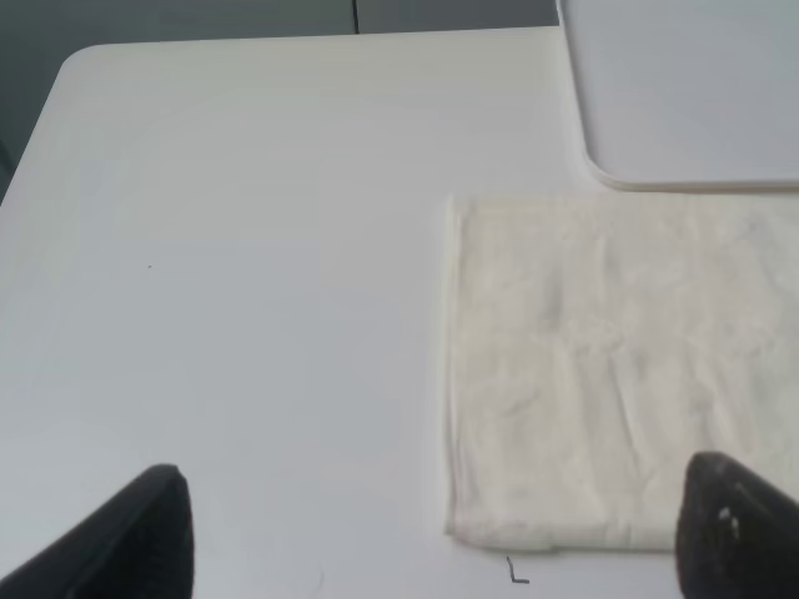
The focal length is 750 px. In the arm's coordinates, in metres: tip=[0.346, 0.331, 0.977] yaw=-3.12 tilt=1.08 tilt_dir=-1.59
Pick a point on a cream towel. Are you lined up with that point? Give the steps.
Cream towel: pixel (612, 376)
Going straight down, the gripper lands: below the image
Gap right in the image ≈ 0.123 m
Gap up in the image ≈ 0.168 m
Image right, in the arm's axes = (cos(yaw), sin(yaw)) = (cos(-3.12), sin(-3.12)) = (-1.000, -0.022)
Image up, in the arm's axes = (-sin(yaw), cos(yaw)) = (0.022, -1.000)
Move = gap right × image right + gap up × image up = 0.123 × (-1.000, -0.022) + 0.168 × (0.022, -1.000) = (-0.119, -0.171) m
New position = tip + move = (0.346, 0.331) + (-0.119, -0.171) = (0.227, 0.160) m
Distance to move = √((-0.119)² + (-0.171)²) = 0.208 m
Lined up (within 0.02 m)? 0.208 ≥ 0.02, so no
